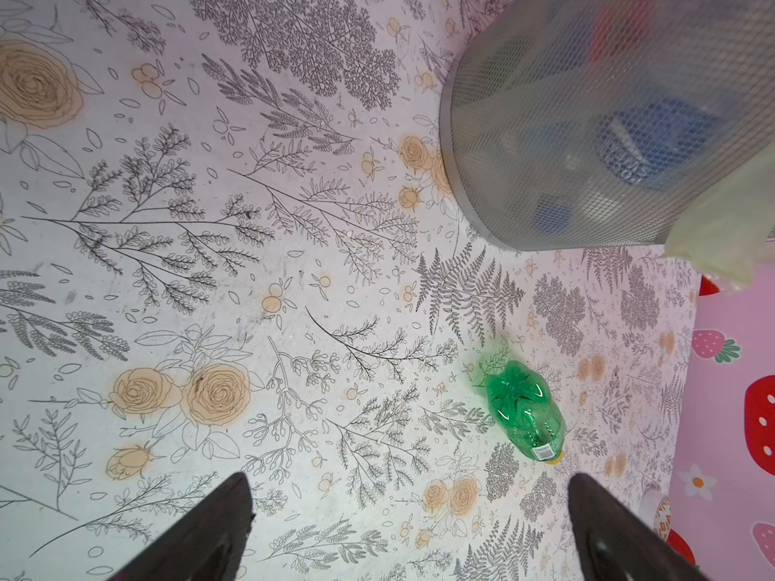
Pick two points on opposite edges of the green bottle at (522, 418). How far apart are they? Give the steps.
Physical span ≈ 5.3 cm
Edges: (506, 430), (552, 398)
Span in the image = sqrt((552 - 506)^2 + (430 - 398)^2) = 56 px
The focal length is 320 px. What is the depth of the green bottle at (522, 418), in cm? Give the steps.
Depth = focal length * physical span / span in the image = 320 * 5.3 / 56 = 30.3 cm
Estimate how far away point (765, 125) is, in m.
0.146
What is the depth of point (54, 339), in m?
0.176
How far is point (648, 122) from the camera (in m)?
0.180
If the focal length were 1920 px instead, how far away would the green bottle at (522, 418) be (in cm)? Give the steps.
Depth = focal length * physical span / span in the image = 1920 * 5.3 / 56 = 181.7 cm
